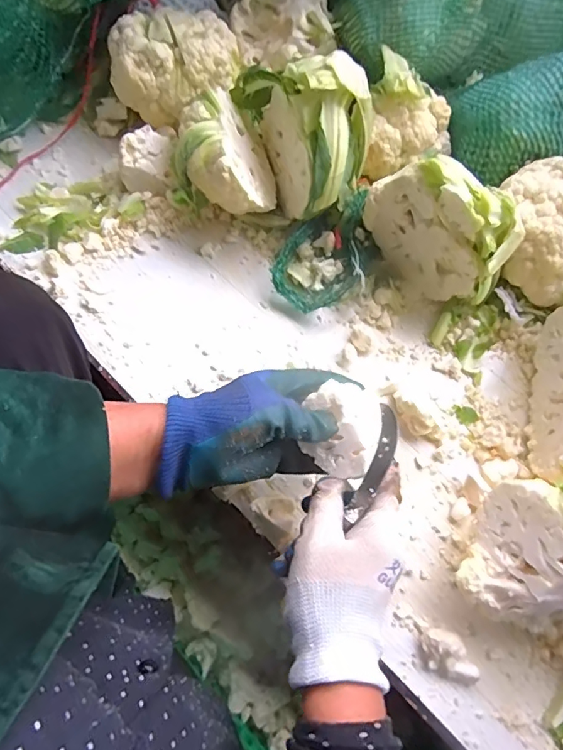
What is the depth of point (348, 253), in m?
0.53
